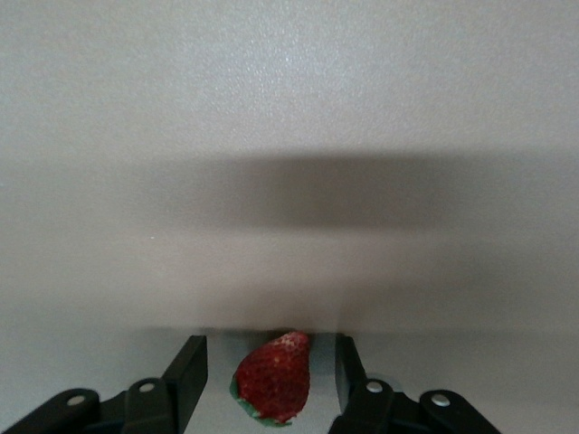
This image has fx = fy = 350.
Operator: In this picture, how far from the camera is the spot at column 387, row 180? Reply in plain English.
Robot: Along the camera's viewing axis, the spot at column 387, row 180 is 0.129 m out.
Operator: Depth to the spot at column 453, row 117, please. Reply in plain English.
Robot: Seen from the camera, the spot at column 453, row 117 lies at a depth of 0.121 m.
Operator: What's the depth of the spot at column 149, row 391 in this frame? Reply in plain English.
Robot: The distance between the camera and the spot at column 149, row 391 comes out to 0.110 m.
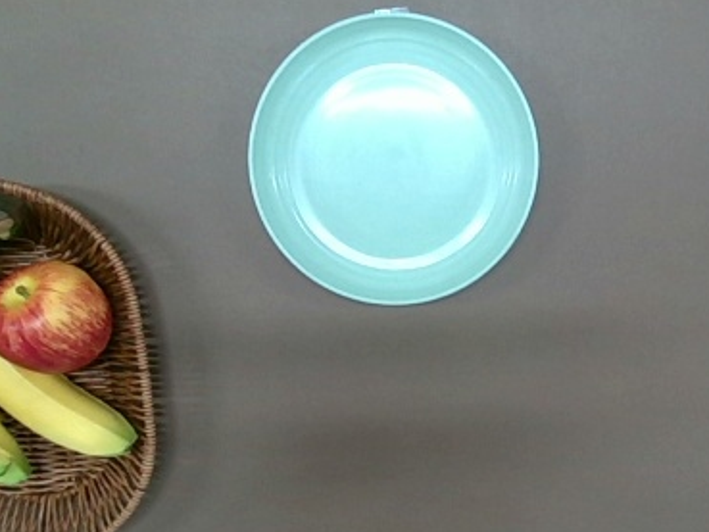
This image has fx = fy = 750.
Operator: In this picture, how far from the camera is the spot at column 619, row 469? Reply in plain English.
Robot: Along the camera's viewing axis, the spot at column 619, row 469 is 0.548 m out.
Operator: Depth to the spot at column 708, row 256, please. Reply in plain English.
Robot: Seen from the camera, the spot at column 708, row 256 lies at a depth of 0.524 m.
Operator: What's the depth of the spot at column 91, row 373 in this frame? Reply in plain English.
Robot: The distance between the camera and the spot at column 91, row 373 comes out to 0.562 m.
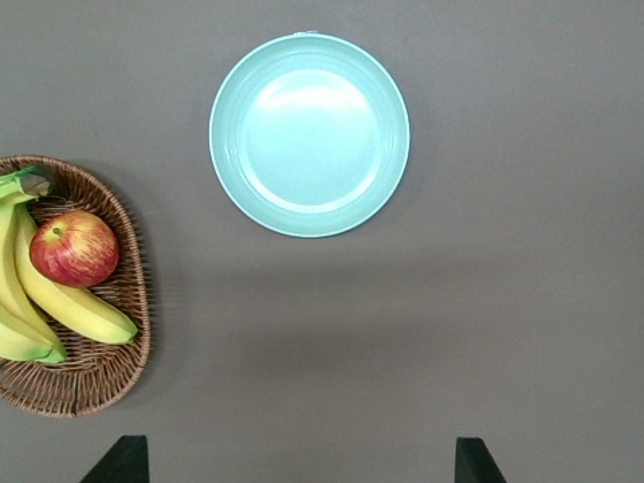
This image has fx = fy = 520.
Operator: In this picture, how far from the camera is the spot at column 599, row 165? Reply in plain English.
Robot: Along the camera's viewing axis, the spot at column 599, row 165 is 0.534 m out.
Operator: Depth to the spot at column 404, row 412, please. Reply in plain English.
Robot: Seen from the camera, the spot at column 404, row 412 lies at a depth of 0.585 m.
Operator: What's the depth of the spot at column 149, row 345 in this frame? Reply in plain English.
Robot: The distance between the camera and the spot at column 149, row 345 comes out to 0.550 m.
